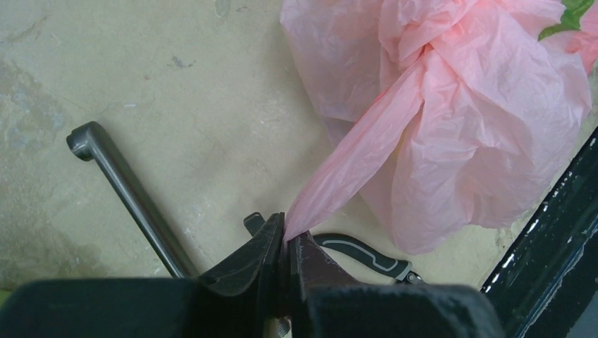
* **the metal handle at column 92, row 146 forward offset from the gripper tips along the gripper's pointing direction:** 0.083 meters
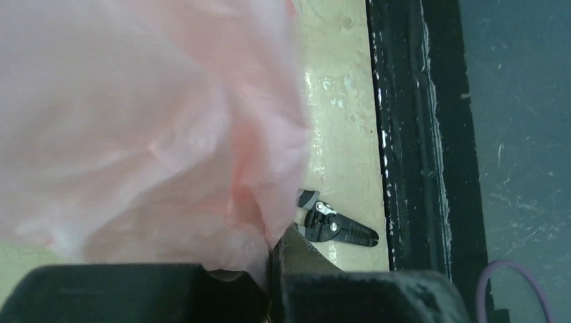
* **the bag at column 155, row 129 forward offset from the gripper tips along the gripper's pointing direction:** 0.066 meters
